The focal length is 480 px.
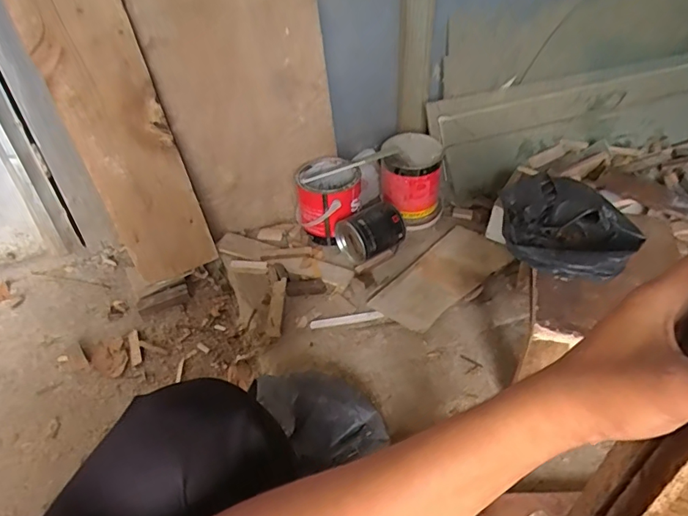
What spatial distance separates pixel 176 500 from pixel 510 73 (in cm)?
131.9

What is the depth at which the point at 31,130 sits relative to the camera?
3.387ft

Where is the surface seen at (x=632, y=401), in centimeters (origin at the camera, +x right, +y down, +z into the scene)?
(13.9, 6.9, 23.3)

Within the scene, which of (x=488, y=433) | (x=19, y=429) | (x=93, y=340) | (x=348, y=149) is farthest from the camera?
(x=348, y=149)

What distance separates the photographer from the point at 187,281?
3.766 feet

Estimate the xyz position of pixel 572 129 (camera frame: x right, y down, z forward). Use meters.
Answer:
(0.637, -0.357, 1.350)

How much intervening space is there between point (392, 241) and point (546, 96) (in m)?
0.652

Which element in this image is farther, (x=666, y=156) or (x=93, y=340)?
(x=666, y=156)

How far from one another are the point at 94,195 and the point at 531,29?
1172 mm

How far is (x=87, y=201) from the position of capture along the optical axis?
1174 mm

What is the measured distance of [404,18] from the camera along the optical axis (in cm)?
113.2

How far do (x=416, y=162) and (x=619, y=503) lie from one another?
0.948 metres

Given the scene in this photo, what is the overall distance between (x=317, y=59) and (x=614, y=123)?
0.872 meters

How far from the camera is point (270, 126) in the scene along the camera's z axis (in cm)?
115.8

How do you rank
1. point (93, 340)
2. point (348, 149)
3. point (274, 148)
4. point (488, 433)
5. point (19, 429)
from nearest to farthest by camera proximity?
point (488, 433) < point (19, 429) < point (93, 340) < point (274, 148) < point (348, 149)

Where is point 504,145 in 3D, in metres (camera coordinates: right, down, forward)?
(0.422, -0.296, 1.278)

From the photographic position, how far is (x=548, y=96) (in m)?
1.338

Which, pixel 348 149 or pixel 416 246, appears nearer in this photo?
pixel 416 246

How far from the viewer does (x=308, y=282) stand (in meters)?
1.053

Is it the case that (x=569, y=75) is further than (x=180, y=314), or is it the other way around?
(x=569, y=75)

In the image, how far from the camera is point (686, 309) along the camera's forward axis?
0.257 meters

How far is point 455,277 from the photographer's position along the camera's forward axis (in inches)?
41.22

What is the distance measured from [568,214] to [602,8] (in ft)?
2.798
